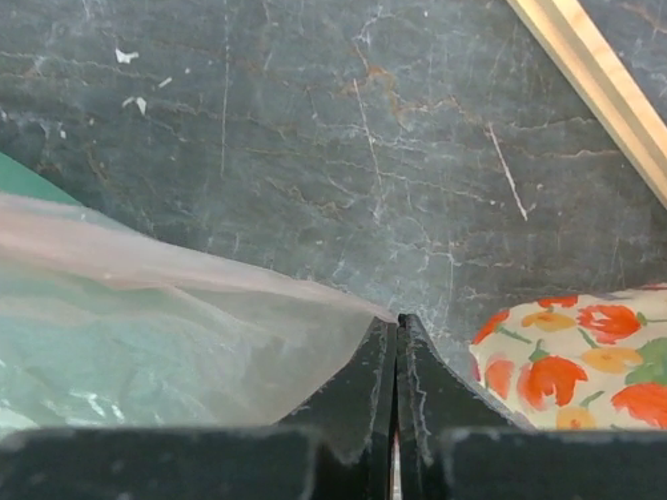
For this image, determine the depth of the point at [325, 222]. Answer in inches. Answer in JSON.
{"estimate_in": 13.8}
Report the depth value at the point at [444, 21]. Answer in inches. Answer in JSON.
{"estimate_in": 13.2}
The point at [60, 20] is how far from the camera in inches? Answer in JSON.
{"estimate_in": 12.1}
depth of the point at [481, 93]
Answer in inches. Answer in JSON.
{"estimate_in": 13.7}
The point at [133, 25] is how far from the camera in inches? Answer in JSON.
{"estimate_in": 12.3}
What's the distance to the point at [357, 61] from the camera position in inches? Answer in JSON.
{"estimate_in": 13.1}
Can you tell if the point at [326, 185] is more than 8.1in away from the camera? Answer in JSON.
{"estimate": true}
